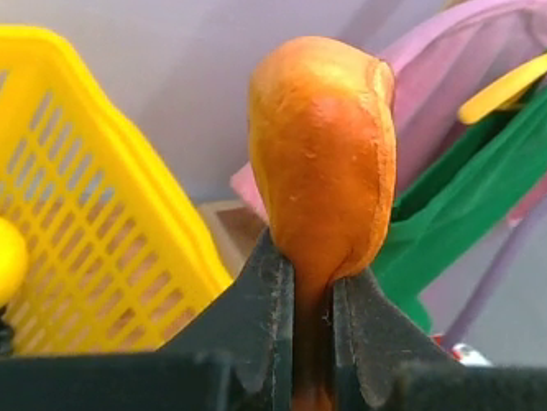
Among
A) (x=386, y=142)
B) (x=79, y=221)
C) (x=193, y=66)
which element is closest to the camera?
(x=386, y=142)

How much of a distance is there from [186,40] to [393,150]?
56.2cm

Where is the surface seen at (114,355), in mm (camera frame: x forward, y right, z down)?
(36, -9, 8)

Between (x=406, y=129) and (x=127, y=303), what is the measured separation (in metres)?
0.27

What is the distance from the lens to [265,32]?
2.215 feet

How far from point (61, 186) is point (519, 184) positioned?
17.90 inches

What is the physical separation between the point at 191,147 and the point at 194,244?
34.9 centimetres

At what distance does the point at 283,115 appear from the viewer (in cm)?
10.7

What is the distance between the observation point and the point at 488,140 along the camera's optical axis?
0.52 meters

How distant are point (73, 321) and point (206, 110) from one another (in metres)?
0.30

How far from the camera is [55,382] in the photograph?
0.115ft

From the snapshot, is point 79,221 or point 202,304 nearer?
point 202,304

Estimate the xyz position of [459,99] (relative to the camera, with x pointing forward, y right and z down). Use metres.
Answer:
(0.538, 0.159, -0.091)

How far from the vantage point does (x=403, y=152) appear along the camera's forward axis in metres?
0.56

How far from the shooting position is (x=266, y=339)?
8.8 centimetres

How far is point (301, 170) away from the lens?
10.8 centimetres

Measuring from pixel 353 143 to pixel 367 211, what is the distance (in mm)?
12

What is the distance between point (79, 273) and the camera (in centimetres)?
51.5

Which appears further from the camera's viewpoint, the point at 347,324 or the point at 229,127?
the point at 229,127

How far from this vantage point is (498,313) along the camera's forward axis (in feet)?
2.67

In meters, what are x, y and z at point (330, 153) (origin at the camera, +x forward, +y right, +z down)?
(0.105, 0.010, -0.009)

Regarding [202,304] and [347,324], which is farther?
[202,304]

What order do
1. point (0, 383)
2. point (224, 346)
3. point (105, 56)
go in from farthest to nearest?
1. point (105, 56)
2. point (224, 346)
3. point (0, 383)
